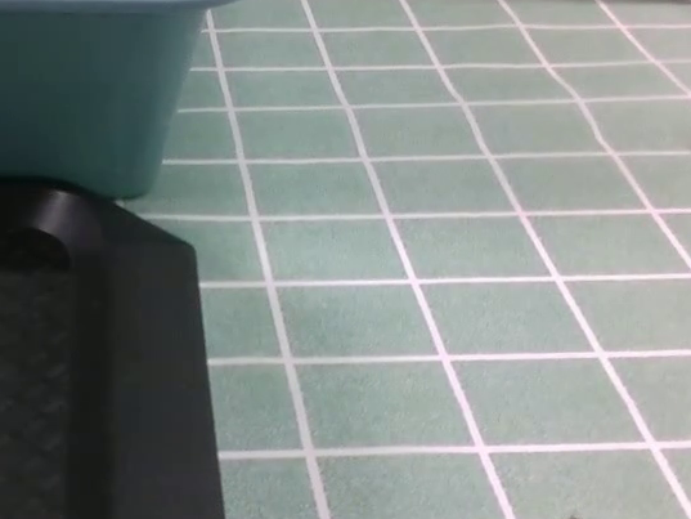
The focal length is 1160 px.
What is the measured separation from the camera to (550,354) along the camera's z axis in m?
0.37

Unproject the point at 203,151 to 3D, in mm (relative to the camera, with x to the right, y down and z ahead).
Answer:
(-54, -42, 447)

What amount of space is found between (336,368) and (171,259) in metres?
0.06

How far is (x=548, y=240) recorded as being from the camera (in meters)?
0.42

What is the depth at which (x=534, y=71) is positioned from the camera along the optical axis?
532 mm

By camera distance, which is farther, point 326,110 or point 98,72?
point 326,110

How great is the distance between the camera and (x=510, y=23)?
569 mm

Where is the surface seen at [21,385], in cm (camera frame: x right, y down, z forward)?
(-9.2, 3.6, 32.2)

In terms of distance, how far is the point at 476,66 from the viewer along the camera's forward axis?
52.9 centimetres

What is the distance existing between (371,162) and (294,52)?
0.10m

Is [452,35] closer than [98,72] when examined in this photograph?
No

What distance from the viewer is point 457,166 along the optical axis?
456mm

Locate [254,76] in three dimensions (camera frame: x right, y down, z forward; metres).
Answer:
(-0.039, -0.078, 0.501)

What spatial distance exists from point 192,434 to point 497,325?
137mm

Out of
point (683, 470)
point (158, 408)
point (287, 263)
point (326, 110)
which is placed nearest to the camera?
point (158, 408)

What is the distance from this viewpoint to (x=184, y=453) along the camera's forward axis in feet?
0.87

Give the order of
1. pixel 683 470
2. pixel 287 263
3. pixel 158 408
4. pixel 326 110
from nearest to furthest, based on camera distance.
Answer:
pixel 158 408, pixel 683 470, pixel 287 263, pixel 326 110

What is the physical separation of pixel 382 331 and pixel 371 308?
0.01 metres

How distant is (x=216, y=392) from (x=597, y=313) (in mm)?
130

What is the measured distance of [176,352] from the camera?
29.4 centimetres

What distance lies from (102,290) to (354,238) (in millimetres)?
115

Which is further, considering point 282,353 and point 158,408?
point 282,353

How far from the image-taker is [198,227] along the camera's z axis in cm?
40.3
